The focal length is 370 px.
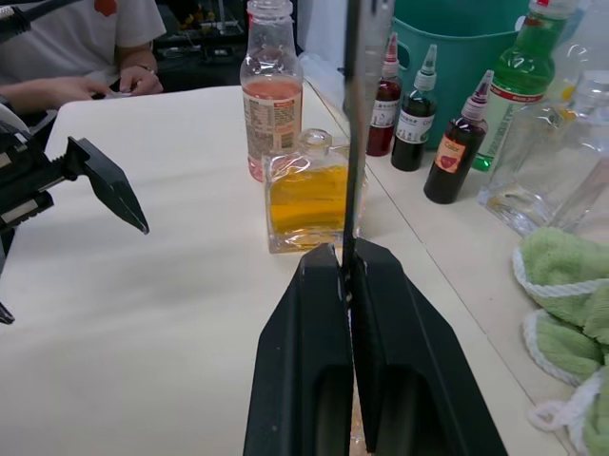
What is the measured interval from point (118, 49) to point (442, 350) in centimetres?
114.8

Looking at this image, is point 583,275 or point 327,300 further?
point 583,275

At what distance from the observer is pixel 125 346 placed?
11.29 inches

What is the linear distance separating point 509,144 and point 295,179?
0.231 meters

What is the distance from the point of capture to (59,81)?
74.2 centimetres

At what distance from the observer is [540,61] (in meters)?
0.386

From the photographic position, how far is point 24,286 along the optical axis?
0.322 meters

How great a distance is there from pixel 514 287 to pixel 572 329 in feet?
0.193

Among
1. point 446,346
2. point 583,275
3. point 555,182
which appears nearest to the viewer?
point 446,346

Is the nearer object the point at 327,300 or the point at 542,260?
the point at 327,300

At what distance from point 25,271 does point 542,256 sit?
46.8 cm

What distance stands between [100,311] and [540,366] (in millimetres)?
354

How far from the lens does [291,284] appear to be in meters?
0.075

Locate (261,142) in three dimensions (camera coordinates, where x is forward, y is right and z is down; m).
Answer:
(0.403, -0.047, -0.088)

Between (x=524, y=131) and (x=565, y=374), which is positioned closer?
(x=565, y=374)

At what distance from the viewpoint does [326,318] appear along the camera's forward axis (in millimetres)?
64

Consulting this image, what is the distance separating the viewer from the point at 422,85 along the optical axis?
402 millimetres

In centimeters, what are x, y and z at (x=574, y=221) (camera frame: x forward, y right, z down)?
(37.7, 27.5, -0.3)

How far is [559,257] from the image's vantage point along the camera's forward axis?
12.73 inches

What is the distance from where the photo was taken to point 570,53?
0.397 meters

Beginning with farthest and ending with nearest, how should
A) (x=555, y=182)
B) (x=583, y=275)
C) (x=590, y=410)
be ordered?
1. (x=555, y=182)
2. (x=583, y=275)
3. (x=590, y=410)

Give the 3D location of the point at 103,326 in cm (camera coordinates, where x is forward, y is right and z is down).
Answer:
(29.8, -16.2, 8.2)

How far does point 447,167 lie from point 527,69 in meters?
0.133
